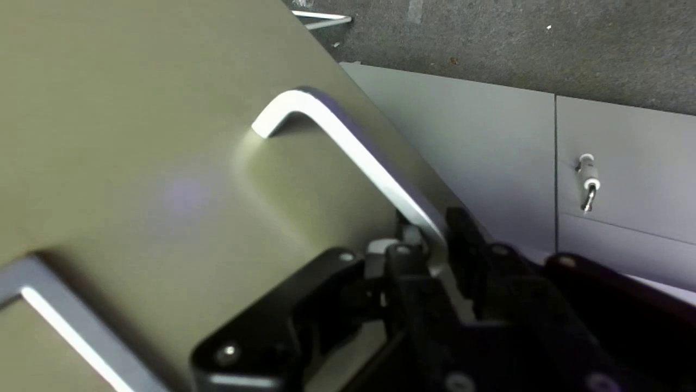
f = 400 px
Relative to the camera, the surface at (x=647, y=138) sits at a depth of 77.3 cm.
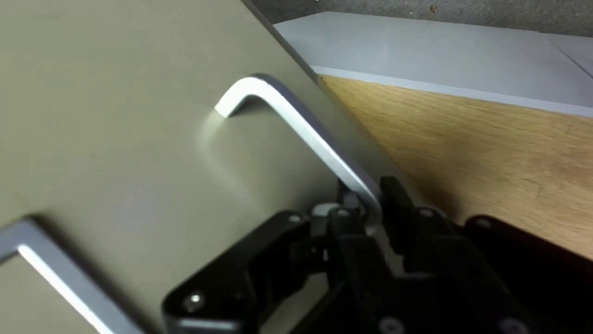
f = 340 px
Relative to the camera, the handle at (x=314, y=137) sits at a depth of 15.2 cm.
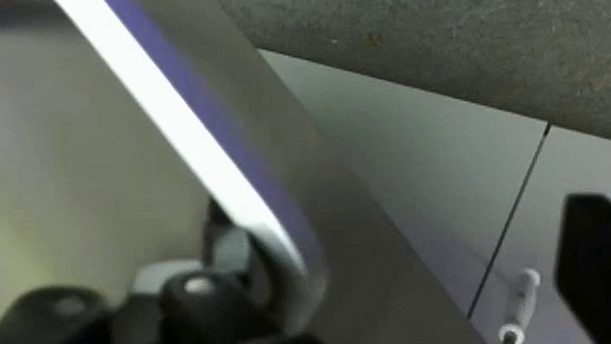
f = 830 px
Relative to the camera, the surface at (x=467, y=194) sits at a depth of 90.3 cm.
